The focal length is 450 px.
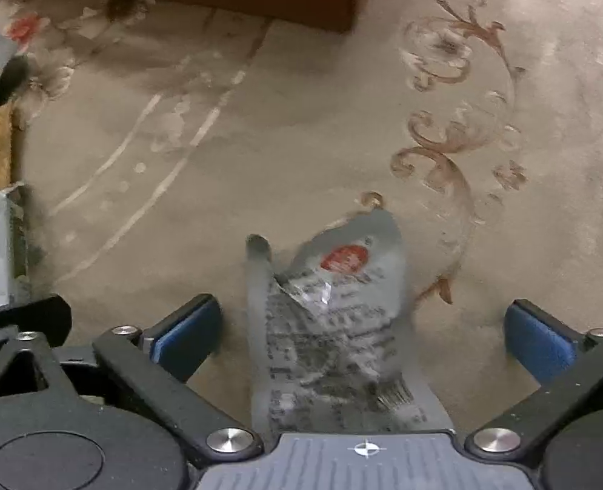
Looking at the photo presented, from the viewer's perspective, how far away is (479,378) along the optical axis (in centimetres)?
14.0

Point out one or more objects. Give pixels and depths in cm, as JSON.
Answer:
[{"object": "crinkled silver packet", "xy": [337, 313], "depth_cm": 15.0}]

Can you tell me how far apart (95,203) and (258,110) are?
0.078 m

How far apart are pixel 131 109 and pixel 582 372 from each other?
0.190m

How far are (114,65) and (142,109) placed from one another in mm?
35

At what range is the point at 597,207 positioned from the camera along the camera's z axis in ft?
0.485

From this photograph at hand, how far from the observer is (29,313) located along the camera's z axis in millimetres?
128

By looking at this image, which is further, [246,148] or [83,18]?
[83,18]

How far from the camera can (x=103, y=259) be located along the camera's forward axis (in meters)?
0.167

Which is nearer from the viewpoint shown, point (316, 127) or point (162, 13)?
point (316, 127)

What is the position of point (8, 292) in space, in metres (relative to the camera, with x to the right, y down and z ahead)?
(-0.115, 0.021, 0.150)

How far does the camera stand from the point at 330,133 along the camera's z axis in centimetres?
16.9

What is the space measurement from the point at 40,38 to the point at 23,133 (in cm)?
6.4

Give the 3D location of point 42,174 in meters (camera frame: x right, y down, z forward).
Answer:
(-0.119, -0.029, 0.181)

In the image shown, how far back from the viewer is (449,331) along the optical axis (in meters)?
0.145

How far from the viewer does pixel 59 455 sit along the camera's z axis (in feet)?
0.174

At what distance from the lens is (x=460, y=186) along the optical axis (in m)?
0.157
